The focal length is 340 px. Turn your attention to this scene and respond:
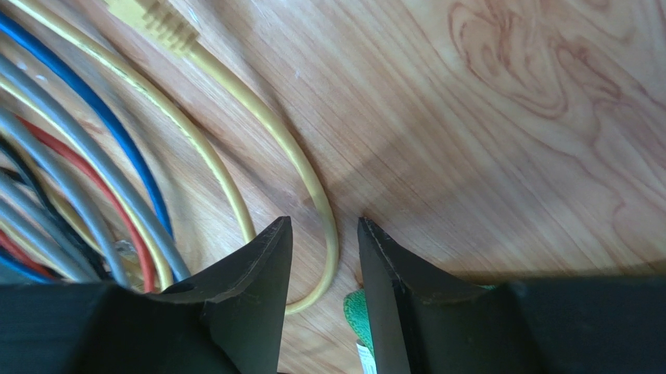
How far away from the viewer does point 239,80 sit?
0.120 metres

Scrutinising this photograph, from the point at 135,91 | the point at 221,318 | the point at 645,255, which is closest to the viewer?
the point at 221,318

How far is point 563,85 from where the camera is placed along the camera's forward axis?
3.80 inches

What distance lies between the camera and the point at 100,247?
20.1cm

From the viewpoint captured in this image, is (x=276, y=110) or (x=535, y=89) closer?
(x=535, y=89)

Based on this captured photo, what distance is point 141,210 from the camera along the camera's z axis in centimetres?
14.3

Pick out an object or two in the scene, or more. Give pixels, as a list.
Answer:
- loose yellow cable (312, 187)

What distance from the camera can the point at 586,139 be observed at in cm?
10.3

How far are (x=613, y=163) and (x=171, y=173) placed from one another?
0.181 meters

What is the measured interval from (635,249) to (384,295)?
0.100m

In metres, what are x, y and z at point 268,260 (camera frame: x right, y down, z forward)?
(-0.017, 0.021, 0.095)

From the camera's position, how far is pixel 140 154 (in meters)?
0.162

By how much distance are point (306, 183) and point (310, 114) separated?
30mm

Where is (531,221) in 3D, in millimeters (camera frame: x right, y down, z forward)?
(76, 13, 125)

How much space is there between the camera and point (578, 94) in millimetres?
97

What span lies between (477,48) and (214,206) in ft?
0.456

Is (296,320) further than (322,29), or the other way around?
(296,320)

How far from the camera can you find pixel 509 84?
101 mm
